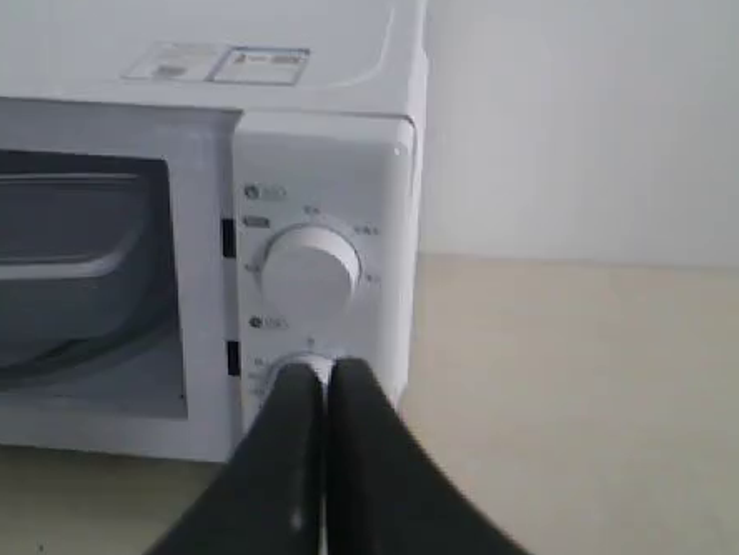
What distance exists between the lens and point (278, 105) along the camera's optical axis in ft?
1.224

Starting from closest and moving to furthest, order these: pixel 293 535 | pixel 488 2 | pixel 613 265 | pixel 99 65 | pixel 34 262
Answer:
1. pixel 293 535
2. pixel 99 65
3. pixel 34 262
4. pixel 488 2
5. pixel 613 265

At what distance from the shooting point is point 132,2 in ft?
1.764

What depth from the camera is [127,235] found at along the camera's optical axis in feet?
1.717

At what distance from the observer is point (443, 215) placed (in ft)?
2.364

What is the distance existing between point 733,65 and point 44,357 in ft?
1.754

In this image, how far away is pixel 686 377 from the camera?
614 millimetres

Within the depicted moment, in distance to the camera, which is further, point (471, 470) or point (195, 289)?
point (471, 470)

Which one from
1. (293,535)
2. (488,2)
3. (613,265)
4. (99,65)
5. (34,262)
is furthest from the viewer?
(613,265)

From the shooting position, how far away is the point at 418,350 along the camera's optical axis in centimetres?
62.9

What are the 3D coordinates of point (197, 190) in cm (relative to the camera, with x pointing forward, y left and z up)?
(39.1, 8.3, 4.2)

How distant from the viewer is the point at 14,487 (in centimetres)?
50.2

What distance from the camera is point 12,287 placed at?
499 millimetres

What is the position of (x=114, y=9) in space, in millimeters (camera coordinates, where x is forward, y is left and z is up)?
(523, 169, 177)

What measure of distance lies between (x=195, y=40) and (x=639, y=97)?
0.361m

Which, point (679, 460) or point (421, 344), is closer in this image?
point (679, 460)

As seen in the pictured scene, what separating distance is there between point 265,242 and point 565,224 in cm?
40.4

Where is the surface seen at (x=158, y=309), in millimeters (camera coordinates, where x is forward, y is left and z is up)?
(555, 143, -22)

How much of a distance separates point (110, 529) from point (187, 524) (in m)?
0.439

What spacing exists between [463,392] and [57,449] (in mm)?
274

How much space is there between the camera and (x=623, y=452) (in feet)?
1.796

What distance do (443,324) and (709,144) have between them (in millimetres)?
254

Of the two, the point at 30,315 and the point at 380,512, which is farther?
the point at 30,315
